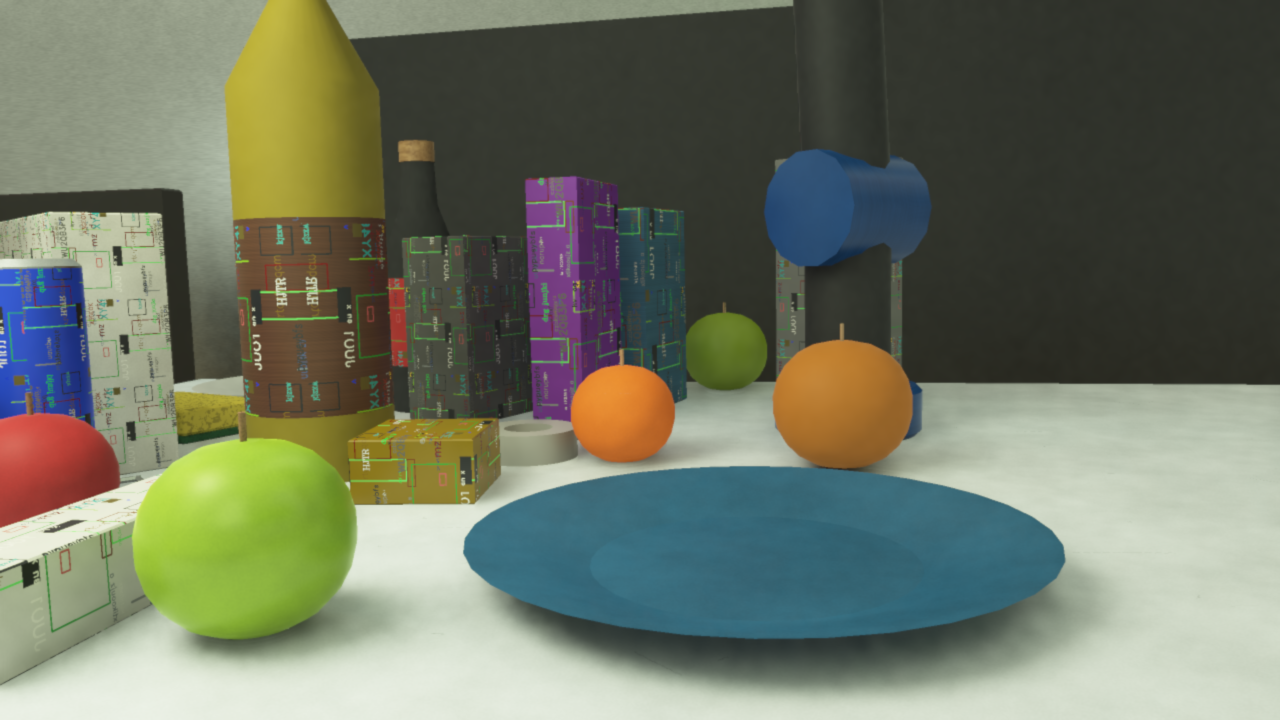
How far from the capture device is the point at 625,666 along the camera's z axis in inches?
12.02

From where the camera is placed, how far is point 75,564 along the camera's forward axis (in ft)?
1.087

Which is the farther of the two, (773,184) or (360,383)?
(773,184)

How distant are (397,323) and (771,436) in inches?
13.46

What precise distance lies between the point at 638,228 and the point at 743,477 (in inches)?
13.10

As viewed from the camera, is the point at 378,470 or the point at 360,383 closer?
the point at 378,470

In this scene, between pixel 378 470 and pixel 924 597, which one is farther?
pixel 378 470

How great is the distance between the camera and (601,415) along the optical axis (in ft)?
1.912

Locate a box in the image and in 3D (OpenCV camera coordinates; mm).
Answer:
(571, 287), at (-48, -51, 680)

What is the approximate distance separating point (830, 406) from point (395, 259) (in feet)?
1.420

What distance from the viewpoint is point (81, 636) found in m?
0.334

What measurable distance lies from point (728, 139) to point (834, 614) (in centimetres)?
84.2

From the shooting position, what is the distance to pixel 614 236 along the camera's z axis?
0.751 meters

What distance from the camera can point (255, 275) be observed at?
557mm

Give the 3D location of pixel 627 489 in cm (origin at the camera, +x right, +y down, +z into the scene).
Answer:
(-0.6, 6.4, 48.0)

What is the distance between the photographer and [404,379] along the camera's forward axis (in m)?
0.830

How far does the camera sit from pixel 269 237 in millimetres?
551

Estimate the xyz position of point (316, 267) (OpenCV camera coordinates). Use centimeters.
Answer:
(-18.5, -5.3, 55.4)
